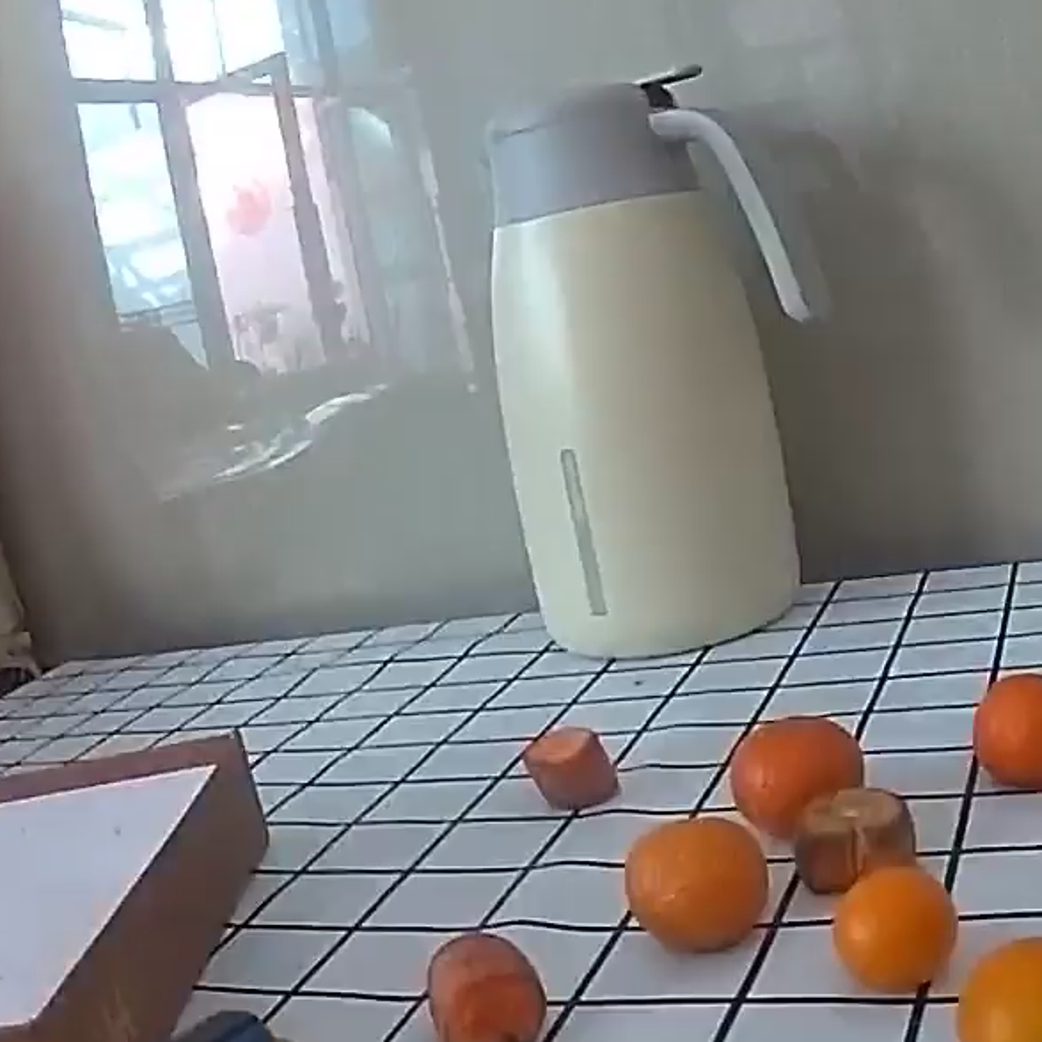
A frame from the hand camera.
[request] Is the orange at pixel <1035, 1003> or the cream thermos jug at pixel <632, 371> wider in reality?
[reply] cream thermos jug
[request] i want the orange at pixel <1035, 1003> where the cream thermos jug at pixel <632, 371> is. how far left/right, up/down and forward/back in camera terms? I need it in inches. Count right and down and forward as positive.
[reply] (-4.2, -8.6, +12.7)
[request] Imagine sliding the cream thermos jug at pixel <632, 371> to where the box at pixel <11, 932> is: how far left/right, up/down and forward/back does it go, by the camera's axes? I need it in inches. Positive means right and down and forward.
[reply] (-8.9, +9.4, -5.8)
